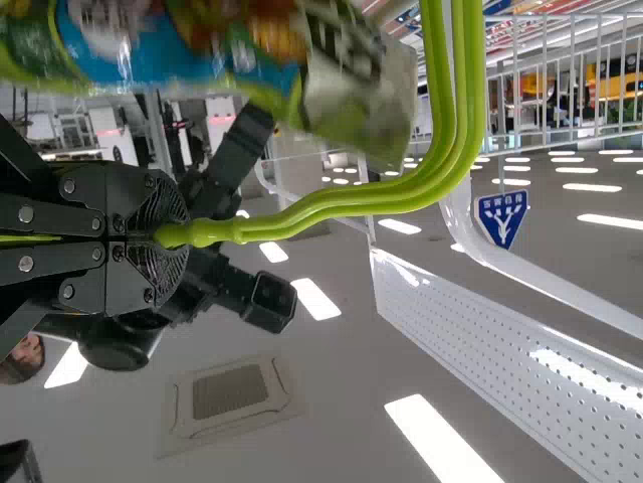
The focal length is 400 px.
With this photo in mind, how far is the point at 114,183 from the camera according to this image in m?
0.154

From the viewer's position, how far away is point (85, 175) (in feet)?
0.470

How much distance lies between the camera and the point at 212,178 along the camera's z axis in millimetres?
320

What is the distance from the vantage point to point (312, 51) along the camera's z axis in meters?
0.171

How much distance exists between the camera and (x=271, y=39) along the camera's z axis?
0.549 feet

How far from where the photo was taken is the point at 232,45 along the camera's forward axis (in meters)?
0.168

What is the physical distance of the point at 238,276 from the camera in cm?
33.3
